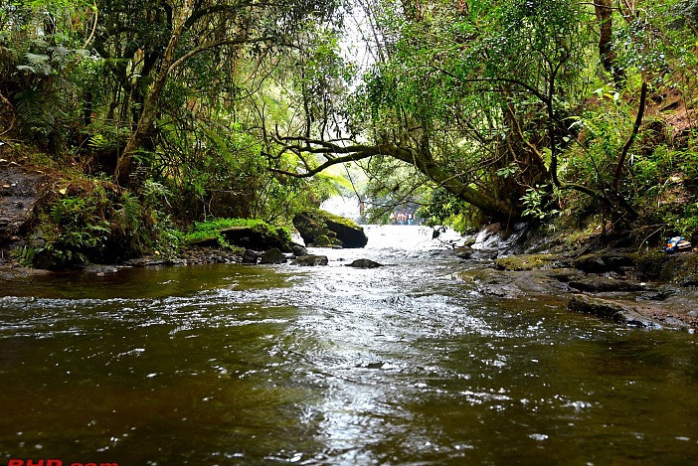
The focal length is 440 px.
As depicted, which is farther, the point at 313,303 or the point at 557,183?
the point at 557,183

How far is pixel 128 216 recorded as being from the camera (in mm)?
7490

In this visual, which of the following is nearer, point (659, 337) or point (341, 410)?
point (341, 410)

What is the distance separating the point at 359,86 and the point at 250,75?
5344 mm

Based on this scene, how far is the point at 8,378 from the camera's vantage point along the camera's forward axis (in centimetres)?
203

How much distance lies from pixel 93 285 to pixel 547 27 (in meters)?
6.52

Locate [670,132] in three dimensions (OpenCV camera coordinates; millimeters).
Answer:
(4709, -1478, 6695)

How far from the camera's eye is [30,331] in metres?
2.88

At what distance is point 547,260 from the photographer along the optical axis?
284 inches

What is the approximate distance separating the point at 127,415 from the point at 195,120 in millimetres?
8968

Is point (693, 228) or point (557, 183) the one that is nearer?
point (693, 228)

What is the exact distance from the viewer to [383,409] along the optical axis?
1876mm

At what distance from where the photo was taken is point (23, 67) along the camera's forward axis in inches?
255

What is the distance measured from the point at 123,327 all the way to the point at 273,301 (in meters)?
1.60

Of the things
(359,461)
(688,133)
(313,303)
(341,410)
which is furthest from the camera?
(688,133)

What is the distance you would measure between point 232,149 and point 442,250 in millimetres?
6416

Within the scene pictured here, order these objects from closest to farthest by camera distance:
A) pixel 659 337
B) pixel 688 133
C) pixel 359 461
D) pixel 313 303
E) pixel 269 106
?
pixel 359 461 < pixel 659 337 < pixel 313 303 < pixel 688 133 < pixel 269 106

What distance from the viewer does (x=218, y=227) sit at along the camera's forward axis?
11.3 metres

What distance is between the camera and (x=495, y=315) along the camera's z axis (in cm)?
392

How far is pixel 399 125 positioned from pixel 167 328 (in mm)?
7297

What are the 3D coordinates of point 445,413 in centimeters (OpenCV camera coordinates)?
(39, 73, 184)

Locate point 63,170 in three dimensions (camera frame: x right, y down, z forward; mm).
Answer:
(-4969, -1087, 7490)

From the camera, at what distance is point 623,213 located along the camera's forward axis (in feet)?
21.7
